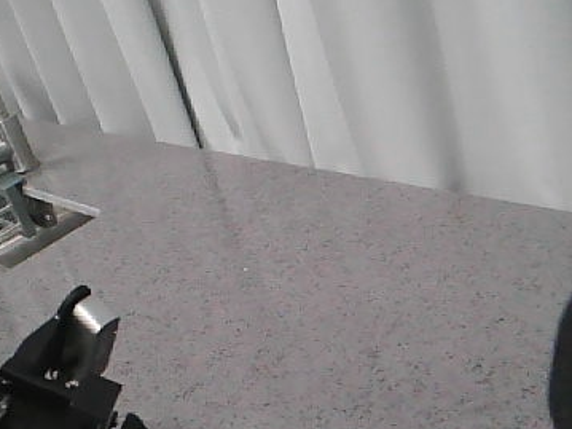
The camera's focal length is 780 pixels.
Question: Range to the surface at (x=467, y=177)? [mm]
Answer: About 803 millimetres

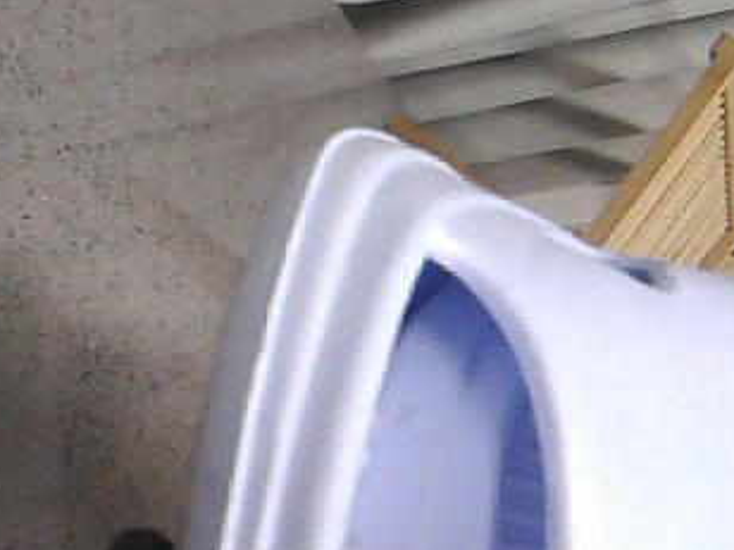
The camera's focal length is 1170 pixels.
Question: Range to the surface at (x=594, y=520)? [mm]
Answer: About 148 millimetres

